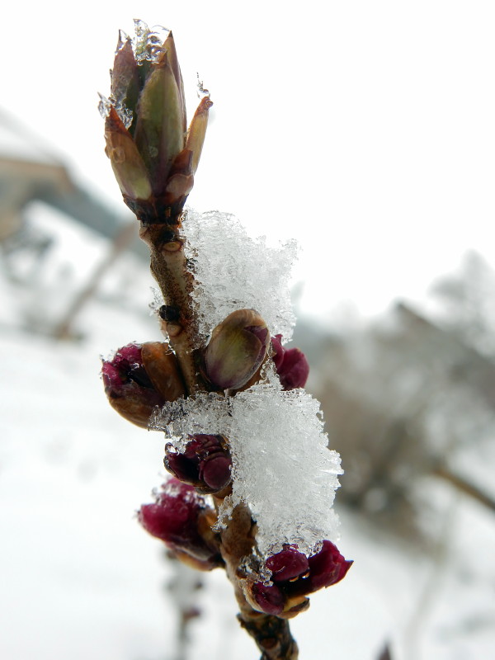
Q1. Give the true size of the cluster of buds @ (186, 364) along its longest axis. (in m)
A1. 0.056

